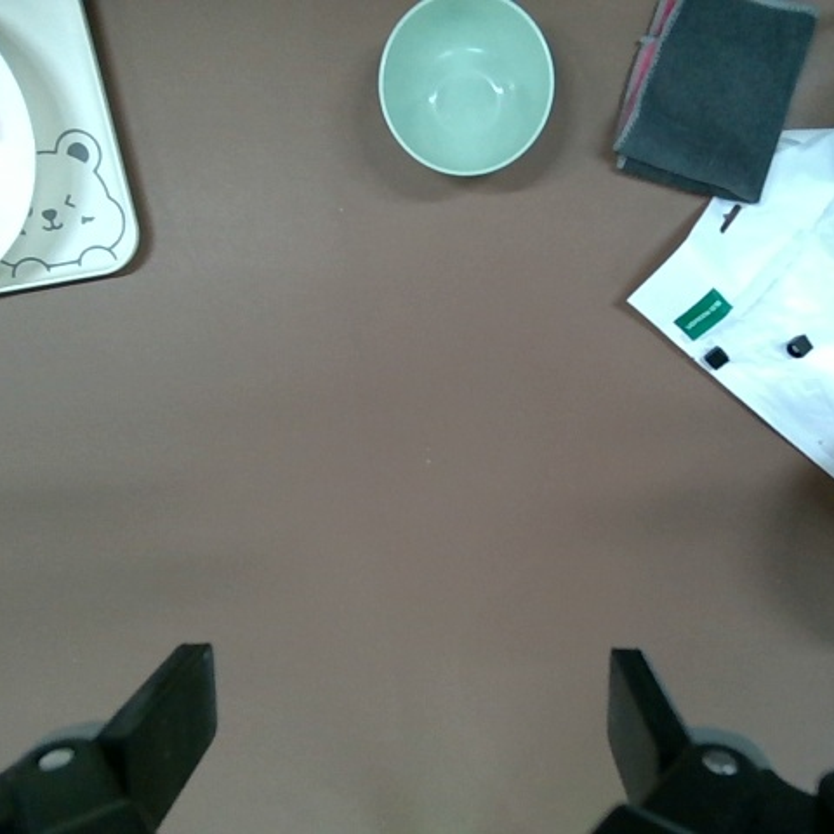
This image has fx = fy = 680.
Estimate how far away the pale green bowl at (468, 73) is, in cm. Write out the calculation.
True size ≈ 12.2 cm
Edges: (379, 87), (553, 87)
Size in pixels = 553 - 379 = 174 px
Depth = focal length × true size / size in pixels = 680 × 12.2 / 174 = 47.7 cm
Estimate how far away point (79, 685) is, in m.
0.610
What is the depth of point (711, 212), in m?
0.517
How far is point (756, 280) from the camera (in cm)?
52.5
